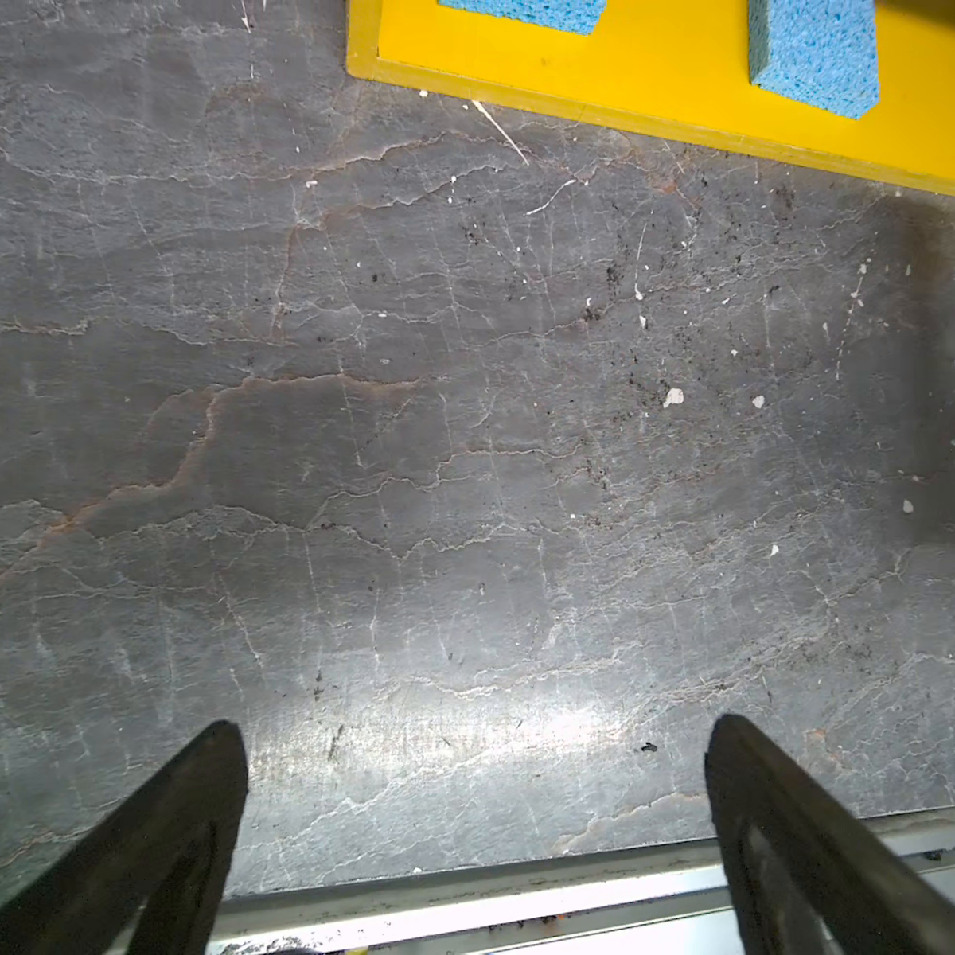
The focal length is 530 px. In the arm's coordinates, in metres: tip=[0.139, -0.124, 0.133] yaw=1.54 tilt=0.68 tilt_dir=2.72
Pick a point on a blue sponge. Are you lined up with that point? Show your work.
Blue sponge: pixel (811, 37)
Going straight down, the gripper lands at: (387, 639)
Gap right in the image ≈ 0.210 m
Gap up in the image ≈ 0.282 m
Image right, in the arm's axes = (cos(yaw), sin(yaw)) = (cos(1.54), sin(1.54)) = (0.031, 1.000)
Image up, in the arm's axes = (-sin(yaw), cos(yaw)) = (-1.000, 0.031)
Move = gap right × image right + gap up × image up = 0.210 × (0.031, 1.000) + 0.282 × (-1.000, 0.031) = (-0.275, 0.219) m
New position = tip + move = (0.139, -0.124) + (-0.275, 0.219) = (-0.136, 0.095) m
Length of the move = √((-0.275)² + 0.219²) = 0.352 m
Lined up (within 0.02 m)? 0.352 ≥ 0.02, so no
